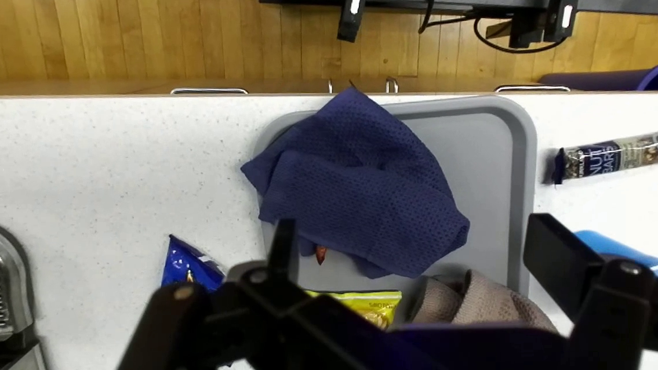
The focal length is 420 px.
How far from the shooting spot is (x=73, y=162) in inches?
18.55

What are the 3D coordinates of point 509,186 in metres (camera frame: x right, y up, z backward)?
(0.206, -0.002, -0.480)

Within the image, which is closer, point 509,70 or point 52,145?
point 52,145

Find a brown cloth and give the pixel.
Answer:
[479,305]

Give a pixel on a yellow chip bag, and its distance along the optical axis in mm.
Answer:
(372, 305), 498 mm

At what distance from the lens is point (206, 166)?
473mm

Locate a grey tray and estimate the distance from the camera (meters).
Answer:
(479, 172), 0.474 meters

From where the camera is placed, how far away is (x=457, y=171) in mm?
474

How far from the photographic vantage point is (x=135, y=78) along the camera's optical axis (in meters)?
1.297

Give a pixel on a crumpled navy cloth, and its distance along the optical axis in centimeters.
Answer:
[363, 195], 42.5 centimeters

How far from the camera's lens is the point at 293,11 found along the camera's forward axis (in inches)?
49.04

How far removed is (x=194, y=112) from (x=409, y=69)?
0.983 metres

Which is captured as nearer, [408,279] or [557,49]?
[408,279]

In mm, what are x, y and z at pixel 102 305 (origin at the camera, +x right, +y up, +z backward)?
(-280, -149, -525)

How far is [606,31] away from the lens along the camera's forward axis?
1281 mm

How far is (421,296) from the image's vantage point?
0.492 meters

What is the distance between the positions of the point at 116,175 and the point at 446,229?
36.2cm

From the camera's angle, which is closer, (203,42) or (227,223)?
(227,223)

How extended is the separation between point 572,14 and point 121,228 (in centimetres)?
52.7

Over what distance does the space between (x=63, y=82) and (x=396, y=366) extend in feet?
4.973

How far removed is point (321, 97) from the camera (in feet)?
1.476
